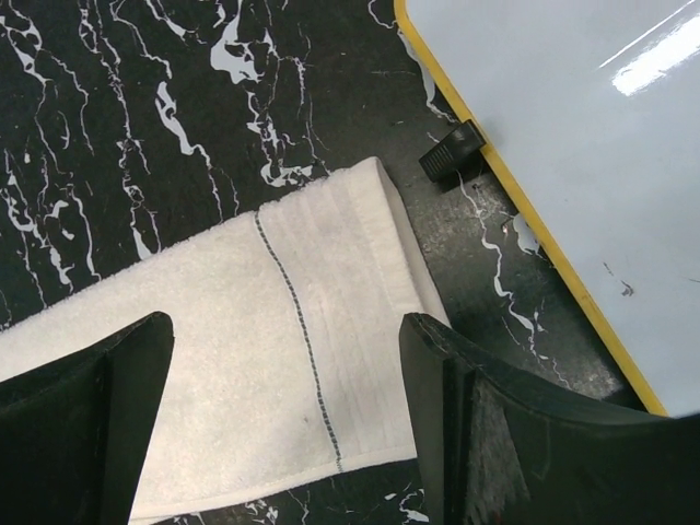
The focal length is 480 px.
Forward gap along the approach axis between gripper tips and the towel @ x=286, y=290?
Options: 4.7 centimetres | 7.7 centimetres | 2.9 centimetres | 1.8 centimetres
7.7 centimetres
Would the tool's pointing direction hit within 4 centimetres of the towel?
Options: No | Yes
No
